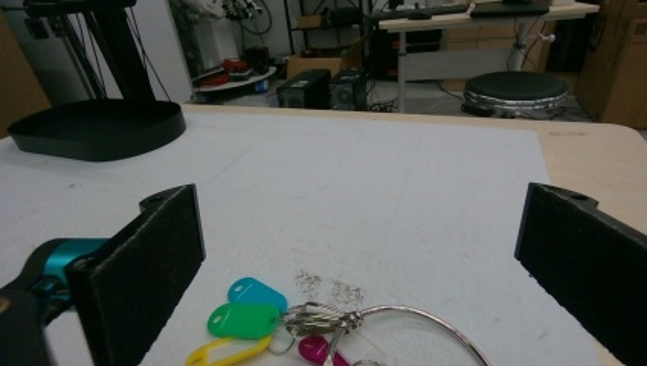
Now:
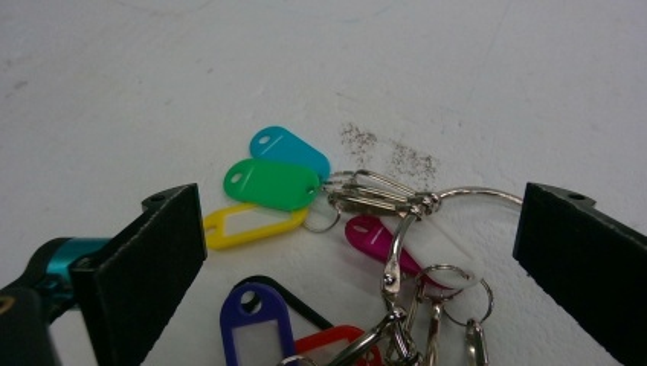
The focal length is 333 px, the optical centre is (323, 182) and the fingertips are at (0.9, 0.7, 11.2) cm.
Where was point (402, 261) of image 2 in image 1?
[335, 361]
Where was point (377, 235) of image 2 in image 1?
[321, 348]
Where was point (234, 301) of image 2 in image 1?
out of view
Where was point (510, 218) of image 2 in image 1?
[416, 326]
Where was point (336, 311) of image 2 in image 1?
out of view
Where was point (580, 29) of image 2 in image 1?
[453, 191]
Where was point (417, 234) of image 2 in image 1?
[348, 343]
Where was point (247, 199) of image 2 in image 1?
[226, 333]
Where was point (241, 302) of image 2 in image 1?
out of view
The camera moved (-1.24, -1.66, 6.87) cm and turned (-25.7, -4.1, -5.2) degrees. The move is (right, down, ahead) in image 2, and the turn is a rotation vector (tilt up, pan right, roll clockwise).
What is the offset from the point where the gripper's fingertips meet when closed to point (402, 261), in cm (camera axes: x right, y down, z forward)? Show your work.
Same point in image 1: (335, 361)
Lens distortion: small
Without the rotation = (335, 361) rotated by (25.7, 4.1, 5.2) degrees = (348, 199)
Shift in y = 199 - 261 = -62 px
Pixels from centre = 199 - 182 = 17 px
Depth = (focal length * move down - pixels from centre * move ahead) / shift = (333 * (-1.66) - 17 * 6.87) / (-62) = (-552.78 - 116.79) / (-62) = -669.57 / (-62) = 10.8 cm
Right of the camera = (x - centre x) * depth / focal length = (402 - 323) * 10.8 / 333 = 2.6 cm
Down from the camera = (y - centre y) * depth / focal length = (261 - 182) * 10.8 / 333 = 2.6 cm
From the fingertips = (right, down, depth) - fingertips = (2.6, 2.6, 10.8) - (0.9, 0.7, 11.2) = (1.7, 1.9, -0.4) cm
Between the fingers? maybe
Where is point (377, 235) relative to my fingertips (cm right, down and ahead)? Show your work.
Same point in image 1: (321, 348)
Lens distortion: small
Without the rotation = (321, 348) rotated by (25.7, 4.1, 5.2) degrees = (337, 187)
Shift in y = 187 - 235 = -48 px
Pixels from centre = 187 - 182 = 5 px
Depth = (focal length * move down - pixels from centre * move ahead) / shift = (333 * (-1.66) - 5 * 6.87) / (-48) = (-552.78 - 34.35) / (-48) = -587.13 / (-48) = 12.2 cm
Right of the camera = (x - centre x) * depth / focal length = (377 - 323) * 12.2 / 333 = 2.0 cm
Down from the camera = (y - centre y) * depth / focal length = (235 - 182) * 12.2 / 333 = 1.9 cm
From the fingertips = (right, down, depth) - fingertips = (2.0, 1.9, 12.2) - (0.9, 0.7, 11.2) = (1.1, 1.2, 1.0) cm
Between the fingers? maybe
